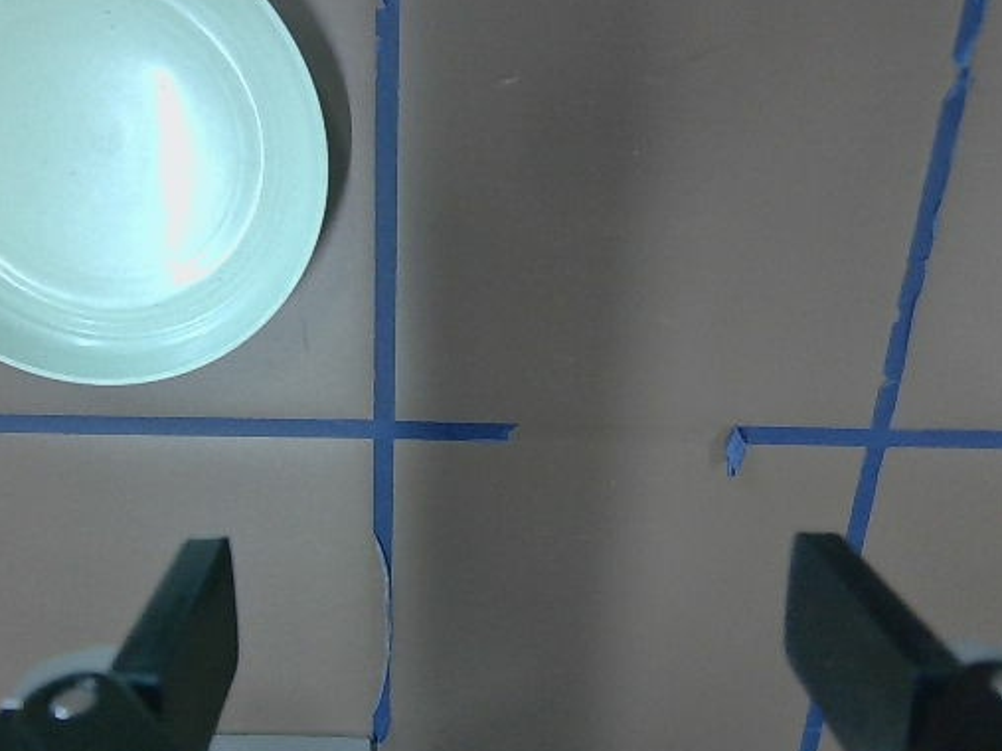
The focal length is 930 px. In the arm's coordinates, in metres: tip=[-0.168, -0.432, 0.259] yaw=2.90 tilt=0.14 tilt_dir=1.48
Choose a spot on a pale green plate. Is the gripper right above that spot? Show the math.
Pale green plate: at (78, 135)
Going straight down, the gripper lands at: (467, 220)
Error right in the picture ≈ -0.163 m
Error up in the picture ≈ 0.042 m
Picture right, in the arm's axes = (cos(yaw), sin(yaw)) = (cos(2.90), sin(2.90)) = (-0.971, 0.239)
Picture up, in the arm's axes = (-sin(yaw), cos(yaw)) = (-0.239, -0.971)
Move = error right * picture right + error up * picture up = -0.163 * (-0.971, 0.239) + 0.042 * (-0.239, -0.971) = (0.148, -0.080) m
Goal = tip + move = (-0.168, -0.432) + (0.148, -0.080) = (-0.020, -0.512) m
Length of the move = sqrt(0.148^2 + (-0.080)^2) = 0.168 m
Lined up (within 0.02 m)? 0.168 >= 0.02, so no
